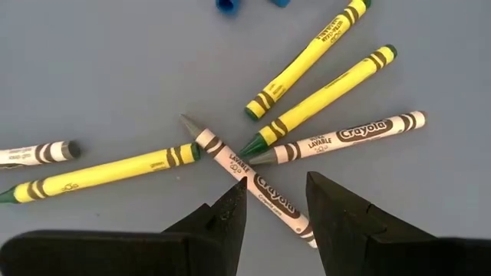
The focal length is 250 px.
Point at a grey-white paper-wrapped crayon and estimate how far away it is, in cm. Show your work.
Position in the image: (396, 125)
Edges: (249, 162), (425, 117)
Apparent size = √((425 − 249)² + (162 − 117)²) = 182 px
Physical size ≈ 9.1 cm
Depth = focal length × physical size ÷ apparent size = 250 × 9.1 ÷ 182 = 12.5 cm
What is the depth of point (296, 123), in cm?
11.9
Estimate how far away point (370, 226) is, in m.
0.061
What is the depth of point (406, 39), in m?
0.131
